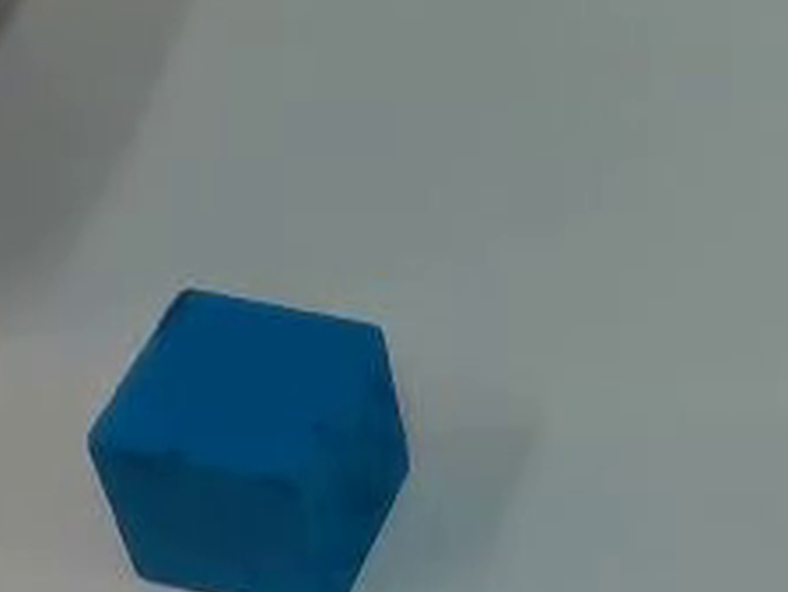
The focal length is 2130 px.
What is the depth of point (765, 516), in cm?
49.5
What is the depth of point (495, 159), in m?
0.579
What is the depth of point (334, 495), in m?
0.464
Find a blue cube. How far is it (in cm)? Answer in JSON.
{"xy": [250, 453], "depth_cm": 45.0}
